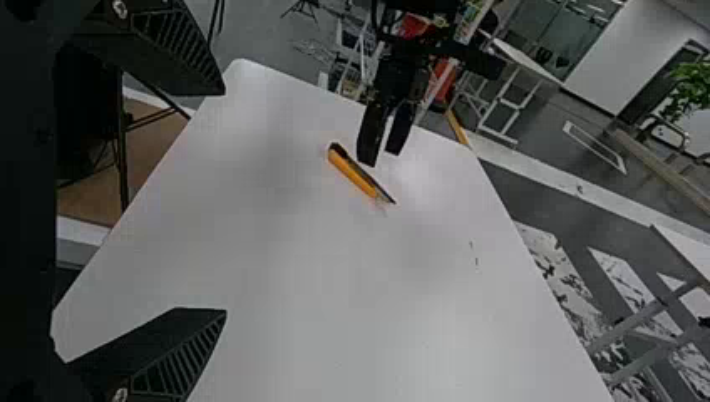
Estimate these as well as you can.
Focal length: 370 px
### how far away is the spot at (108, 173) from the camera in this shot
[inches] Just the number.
46.8

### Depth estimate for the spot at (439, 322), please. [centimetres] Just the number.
42.7

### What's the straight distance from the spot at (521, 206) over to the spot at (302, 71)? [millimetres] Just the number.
1962

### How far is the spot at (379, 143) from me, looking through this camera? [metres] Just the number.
0.496

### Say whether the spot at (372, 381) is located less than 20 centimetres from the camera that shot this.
no

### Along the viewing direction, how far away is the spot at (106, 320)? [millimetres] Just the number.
279

